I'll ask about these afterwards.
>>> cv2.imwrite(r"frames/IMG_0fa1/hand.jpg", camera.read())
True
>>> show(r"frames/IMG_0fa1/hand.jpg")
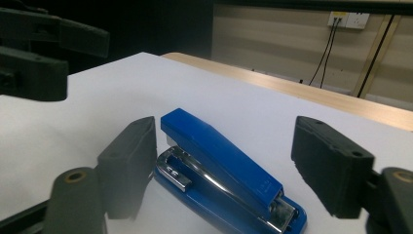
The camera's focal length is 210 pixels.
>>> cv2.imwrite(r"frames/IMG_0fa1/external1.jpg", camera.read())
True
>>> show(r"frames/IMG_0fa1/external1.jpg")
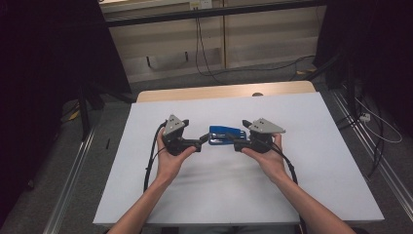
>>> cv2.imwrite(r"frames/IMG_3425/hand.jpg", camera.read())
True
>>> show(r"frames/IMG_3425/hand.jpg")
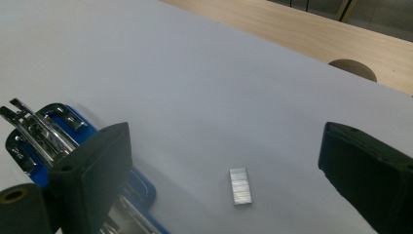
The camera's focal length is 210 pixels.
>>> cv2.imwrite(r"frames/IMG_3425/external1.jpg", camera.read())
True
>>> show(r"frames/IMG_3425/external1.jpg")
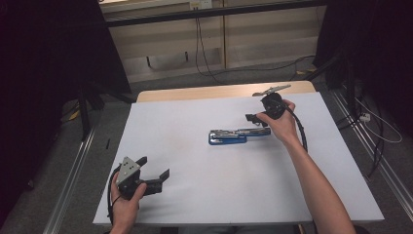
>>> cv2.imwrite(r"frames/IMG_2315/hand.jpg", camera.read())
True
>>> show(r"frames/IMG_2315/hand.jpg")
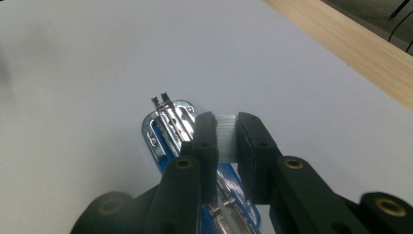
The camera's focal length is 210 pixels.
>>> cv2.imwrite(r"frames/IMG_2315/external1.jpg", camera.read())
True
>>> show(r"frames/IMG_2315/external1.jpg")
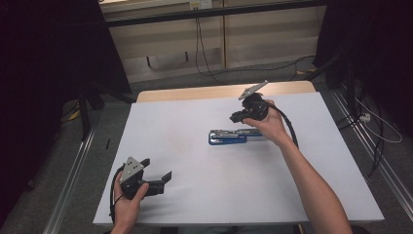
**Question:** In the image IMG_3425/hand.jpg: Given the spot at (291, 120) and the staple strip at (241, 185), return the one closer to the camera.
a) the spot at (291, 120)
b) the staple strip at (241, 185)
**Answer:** b) the staple strip at (241, 185)

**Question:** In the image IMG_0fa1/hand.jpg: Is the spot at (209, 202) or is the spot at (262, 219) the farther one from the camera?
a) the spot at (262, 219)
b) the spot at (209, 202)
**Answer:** b) the spot at (209, 202)

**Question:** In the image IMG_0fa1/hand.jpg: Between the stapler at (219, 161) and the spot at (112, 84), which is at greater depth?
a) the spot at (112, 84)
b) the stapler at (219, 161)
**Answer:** a) the spot at (112, 84)

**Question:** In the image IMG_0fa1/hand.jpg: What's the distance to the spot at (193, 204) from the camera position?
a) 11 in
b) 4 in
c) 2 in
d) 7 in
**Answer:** d) 7 in

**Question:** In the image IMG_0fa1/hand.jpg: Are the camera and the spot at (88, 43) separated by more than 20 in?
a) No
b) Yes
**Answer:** a) No

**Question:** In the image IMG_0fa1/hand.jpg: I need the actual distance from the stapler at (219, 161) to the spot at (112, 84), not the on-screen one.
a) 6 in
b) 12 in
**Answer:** b) 12 in

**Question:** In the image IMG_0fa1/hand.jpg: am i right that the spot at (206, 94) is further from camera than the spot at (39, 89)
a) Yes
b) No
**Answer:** a) Yes

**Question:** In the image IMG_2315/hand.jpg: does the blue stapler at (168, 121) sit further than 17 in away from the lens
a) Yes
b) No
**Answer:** b) No

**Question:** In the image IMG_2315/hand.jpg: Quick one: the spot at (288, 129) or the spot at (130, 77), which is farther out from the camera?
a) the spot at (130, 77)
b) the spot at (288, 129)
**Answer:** a) the spot at (130, 77)

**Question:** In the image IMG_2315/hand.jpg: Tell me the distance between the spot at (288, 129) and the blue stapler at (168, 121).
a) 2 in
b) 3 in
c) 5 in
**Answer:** c) 5 in

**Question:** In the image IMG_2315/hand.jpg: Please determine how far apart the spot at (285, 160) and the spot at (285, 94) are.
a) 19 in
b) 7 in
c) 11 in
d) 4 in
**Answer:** b) 7 in

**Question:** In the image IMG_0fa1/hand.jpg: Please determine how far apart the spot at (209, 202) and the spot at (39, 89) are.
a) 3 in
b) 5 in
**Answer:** b) 5 in

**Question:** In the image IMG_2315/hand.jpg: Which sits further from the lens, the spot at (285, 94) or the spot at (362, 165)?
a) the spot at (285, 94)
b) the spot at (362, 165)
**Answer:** a) the spot at (285, 94)

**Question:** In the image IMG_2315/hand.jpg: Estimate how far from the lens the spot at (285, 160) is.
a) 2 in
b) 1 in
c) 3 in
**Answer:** c) 3 in

